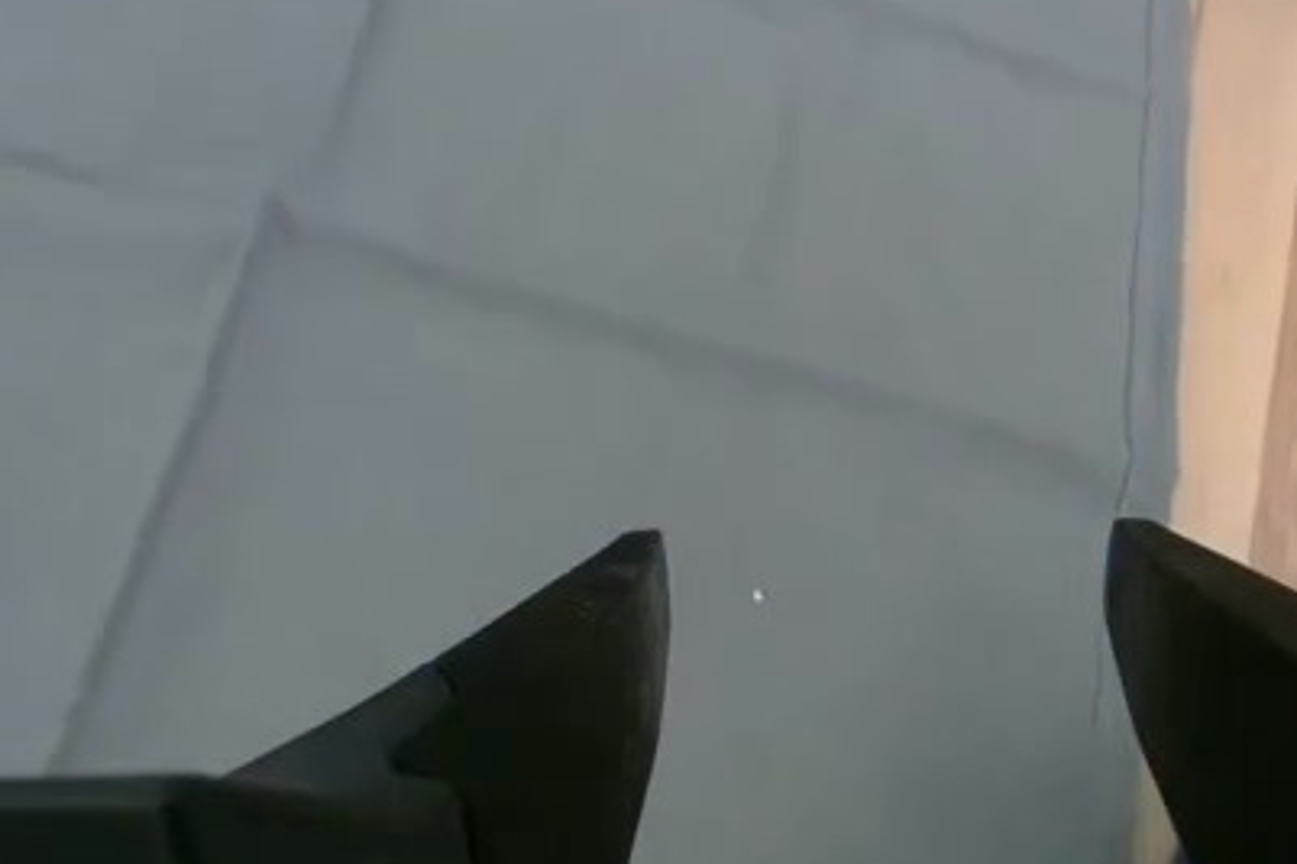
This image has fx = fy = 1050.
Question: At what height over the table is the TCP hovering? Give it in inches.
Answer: ~5.6 inches

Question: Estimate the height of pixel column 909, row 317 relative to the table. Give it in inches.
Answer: ~0.0 inches

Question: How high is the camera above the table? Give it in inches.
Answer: ~9.8 inches

